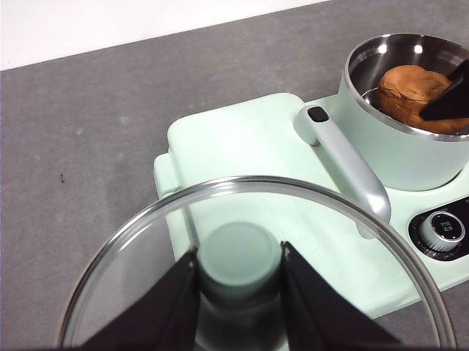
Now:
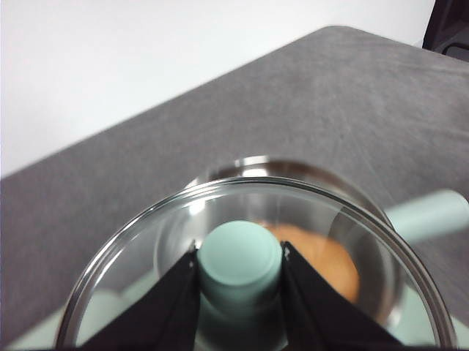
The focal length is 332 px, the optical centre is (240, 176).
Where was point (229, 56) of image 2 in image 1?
out of view
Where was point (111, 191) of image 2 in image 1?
[276, 57]
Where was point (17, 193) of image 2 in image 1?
[209, 42]
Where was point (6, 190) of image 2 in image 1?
[201, 38]
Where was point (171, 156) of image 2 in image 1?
[324, 43]
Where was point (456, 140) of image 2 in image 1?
out of view
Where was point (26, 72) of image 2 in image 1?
out of view
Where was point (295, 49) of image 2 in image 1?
out of view
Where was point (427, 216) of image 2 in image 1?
out of view
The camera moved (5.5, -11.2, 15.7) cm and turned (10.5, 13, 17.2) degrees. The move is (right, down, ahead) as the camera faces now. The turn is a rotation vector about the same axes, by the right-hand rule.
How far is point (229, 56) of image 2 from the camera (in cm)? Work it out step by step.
In image 1: out of view, so can't triangulate
Depth ≈ 67.7 cm
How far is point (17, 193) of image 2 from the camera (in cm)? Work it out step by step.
In image 1: (209, 42)
Lens distortion: small
Without the rotation = (209, 42) rotated by (-10.5, -13, -17.2) degrees = (104, 128)
Shift in x = 104 - 17 = 87 px
Pixels from centre = 104 - 240 = -136 px
Depth = (focal length · move right - pixels from centre · move ahead) / shift = (332 · 5.5 - (-136) · 15.7) / 87 = (1826 - (-2135.2)) / 87 = 3961.2 / 87 = 45.5 cm
